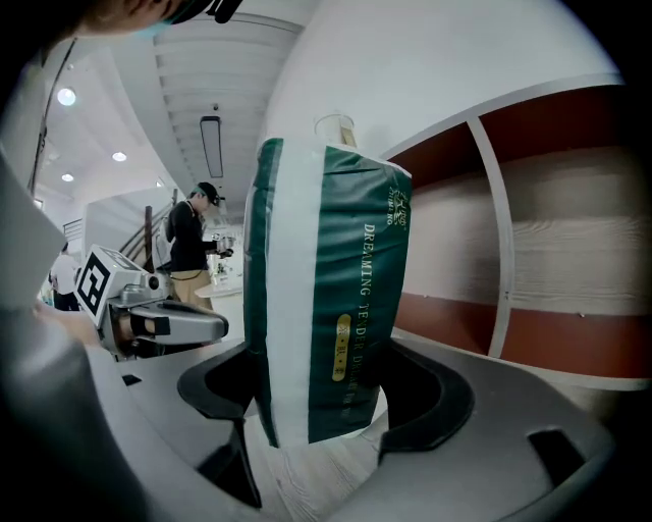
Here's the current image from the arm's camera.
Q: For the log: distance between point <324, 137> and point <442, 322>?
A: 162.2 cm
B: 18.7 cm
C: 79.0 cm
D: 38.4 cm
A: D
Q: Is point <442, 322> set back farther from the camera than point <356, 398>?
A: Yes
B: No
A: A
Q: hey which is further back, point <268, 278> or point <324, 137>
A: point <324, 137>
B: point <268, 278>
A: A
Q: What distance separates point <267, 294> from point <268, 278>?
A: 0.7 cm.
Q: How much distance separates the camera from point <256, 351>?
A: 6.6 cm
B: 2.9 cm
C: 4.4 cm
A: A
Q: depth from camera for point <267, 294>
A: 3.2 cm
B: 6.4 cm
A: B
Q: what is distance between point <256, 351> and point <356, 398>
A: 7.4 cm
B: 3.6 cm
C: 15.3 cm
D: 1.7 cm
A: A
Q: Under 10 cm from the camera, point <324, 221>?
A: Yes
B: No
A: A
